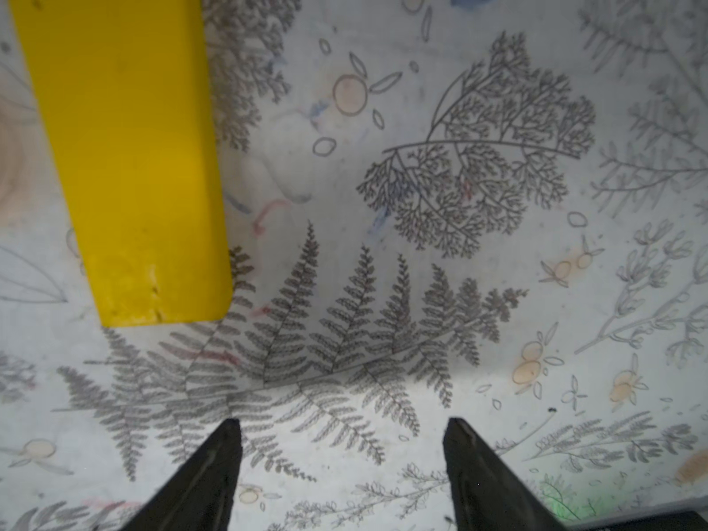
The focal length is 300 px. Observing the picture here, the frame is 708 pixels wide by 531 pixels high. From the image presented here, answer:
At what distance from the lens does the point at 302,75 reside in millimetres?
75

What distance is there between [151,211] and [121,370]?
0.057 meters

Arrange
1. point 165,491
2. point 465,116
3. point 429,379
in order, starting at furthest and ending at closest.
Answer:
point 429,379 → point 465,116 → point 165,491

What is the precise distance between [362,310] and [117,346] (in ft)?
0.253

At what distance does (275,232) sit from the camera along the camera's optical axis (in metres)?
0.087

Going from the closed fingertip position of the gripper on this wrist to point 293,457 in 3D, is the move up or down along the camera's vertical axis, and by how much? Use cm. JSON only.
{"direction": "down", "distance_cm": 2.1}

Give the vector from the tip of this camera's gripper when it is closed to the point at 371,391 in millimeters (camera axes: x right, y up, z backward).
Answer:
(9, 5, -20)

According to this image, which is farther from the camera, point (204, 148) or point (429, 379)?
point (429, 379)

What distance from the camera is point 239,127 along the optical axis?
0.076 meters

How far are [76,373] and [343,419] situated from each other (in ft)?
0.294

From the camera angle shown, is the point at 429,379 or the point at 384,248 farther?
the point at 429,379

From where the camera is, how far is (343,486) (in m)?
0.130

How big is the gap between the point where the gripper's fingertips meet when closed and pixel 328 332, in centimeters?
3.1

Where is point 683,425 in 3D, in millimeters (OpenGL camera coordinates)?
(177, -80, -166)

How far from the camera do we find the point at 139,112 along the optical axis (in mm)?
59

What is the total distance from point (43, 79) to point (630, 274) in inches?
7.24

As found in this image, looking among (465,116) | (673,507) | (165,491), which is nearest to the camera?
(165,491)

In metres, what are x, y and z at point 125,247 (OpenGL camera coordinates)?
(-0.053, 0.004, -0.067)

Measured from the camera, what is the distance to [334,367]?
0.107 m

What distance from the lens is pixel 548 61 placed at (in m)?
0.086

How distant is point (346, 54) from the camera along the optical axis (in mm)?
75

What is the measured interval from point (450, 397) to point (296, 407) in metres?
0.063

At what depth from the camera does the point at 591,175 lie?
102 millimetres

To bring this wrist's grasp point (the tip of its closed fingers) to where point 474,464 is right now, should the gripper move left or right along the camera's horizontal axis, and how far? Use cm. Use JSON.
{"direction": "right", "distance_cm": 3.3}

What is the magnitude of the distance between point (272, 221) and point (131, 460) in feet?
0.320

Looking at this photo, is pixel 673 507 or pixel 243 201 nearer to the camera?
pixel 243 201

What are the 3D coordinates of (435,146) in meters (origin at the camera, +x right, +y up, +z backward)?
(0.024, 0.032, -0.088)
